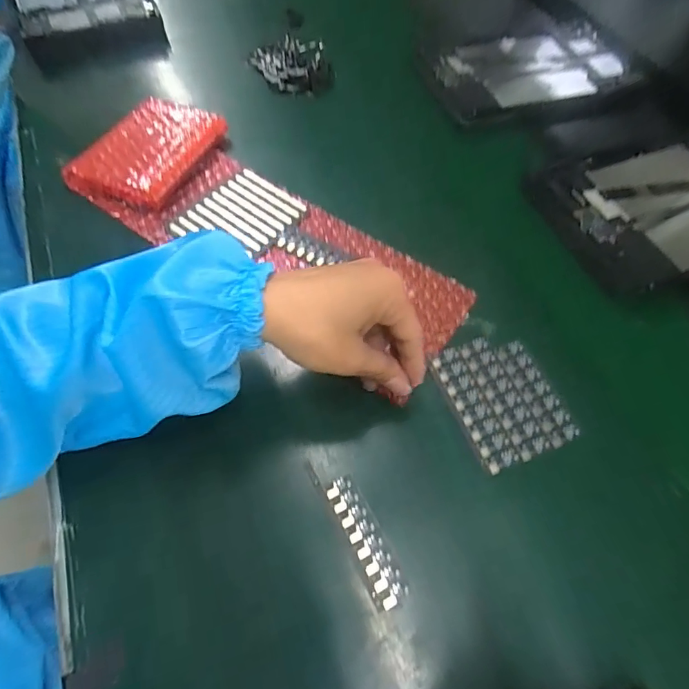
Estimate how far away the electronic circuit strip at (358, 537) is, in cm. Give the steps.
Edge pixels: (310, 463), (383, 611)
True size ~ 10.3 cm
Apparent size = sqrt((383 - 310)**2 + (611 - 463)**2) = 165 px
Focal length ~ 470 px
Distance = focal length * true size / apparent size = 470 * 10.3 / 165 = 29.3 cm
